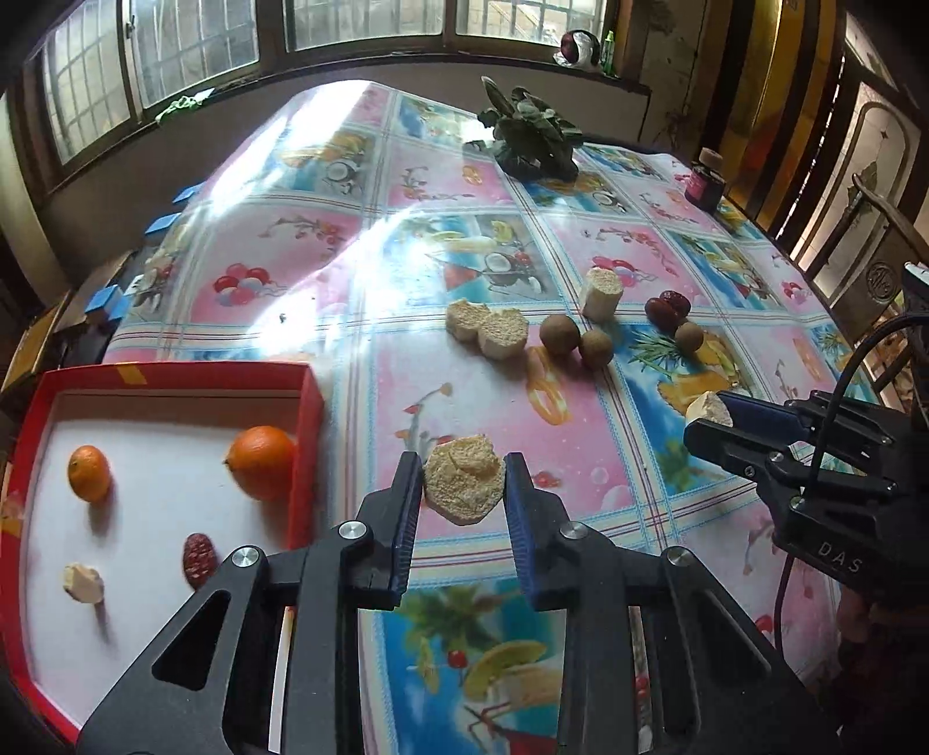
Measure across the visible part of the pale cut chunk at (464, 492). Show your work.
Actual size ≈ 2.9 cm
Endpoints: (463, 437), (465, 526)
Size in pixels = √((465 − 463)² + (526 − 437)²) = 89 px
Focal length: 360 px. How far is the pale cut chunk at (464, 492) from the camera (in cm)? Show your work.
Depth = focal length × actual size ÷ size in pixels = 360 × 2.9 ÷ 89 = 11.7 cm
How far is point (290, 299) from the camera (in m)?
0.236
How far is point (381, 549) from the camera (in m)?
0.074
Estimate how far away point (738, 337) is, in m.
0.239
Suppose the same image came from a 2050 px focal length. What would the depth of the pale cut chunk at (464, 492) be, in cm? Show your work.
Depth = focal length × actual size ÷ size in pixels = 2050 × 2.9 ÷ 89 = 66.8 cm
